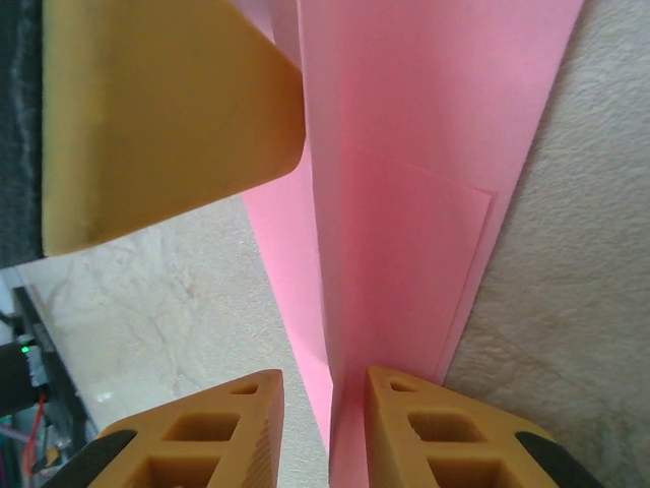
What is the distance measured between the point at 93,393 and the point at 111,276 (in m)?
0.123

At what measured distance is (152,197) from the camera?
0.045 m

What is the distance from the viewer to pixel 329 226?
9.7cm

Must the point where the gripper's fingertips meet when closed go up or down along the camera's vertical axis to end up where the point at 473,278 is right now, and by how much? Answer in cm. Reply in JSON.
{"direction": "up", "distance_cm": 2.7}

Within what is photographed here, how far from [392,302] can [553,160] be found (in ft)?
0.138

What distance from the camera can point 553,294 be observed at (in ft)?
0.218

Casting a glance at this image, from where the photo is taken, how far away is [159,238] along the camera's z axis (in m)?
0.170

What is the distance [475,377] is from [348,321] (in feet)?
0.103

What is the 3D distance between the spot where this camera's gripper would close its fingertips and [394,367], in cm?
1.7

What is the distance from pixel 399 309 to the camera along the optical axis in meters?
0.088

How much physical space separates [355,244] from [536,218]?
1.52 inches

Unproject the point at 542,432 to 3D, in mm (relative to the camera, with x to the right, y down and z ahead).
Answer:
(36, 31, 64)

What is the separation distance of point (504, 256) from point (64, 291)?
32.8cm

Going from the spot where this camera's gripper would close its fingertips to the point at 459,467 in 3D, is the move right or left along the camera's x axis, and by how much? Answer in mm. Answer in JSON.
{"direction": "right", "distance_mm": 20}

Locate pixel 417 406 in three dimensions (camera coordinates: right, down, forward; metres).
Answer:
(0.017, 0.030, 0.072)

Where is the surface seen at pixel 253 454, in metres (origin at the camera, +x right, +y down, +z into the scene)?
(-0.011, 0.033, 0.061)

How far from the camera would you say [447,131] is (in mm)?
74

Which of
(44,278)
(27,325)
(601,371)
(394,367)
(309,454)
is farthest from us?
(27,325)

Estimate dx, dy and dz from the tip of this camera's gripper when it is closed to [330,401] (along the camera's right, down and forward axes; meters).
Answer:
(0.001, 0.010, 0.015)

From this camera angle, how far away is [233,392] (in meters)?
0.078

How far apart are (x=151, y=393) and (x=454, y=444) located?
0.185m

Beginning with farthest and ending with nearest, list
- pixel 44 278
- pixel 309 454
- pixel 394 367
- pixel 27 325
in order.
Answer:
pixel 27 325, pixel 44 278, pixel 309 454, pixel 394 367

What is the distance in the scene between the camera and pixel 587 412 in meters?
0.065

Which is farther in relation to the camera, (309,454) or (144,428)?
(309,454)

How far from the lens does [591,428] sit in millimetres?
65

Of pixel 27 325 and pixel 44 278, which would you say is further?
pixel 27 325

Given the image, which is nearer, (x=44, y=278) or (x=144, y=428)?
(x=144, y=428)
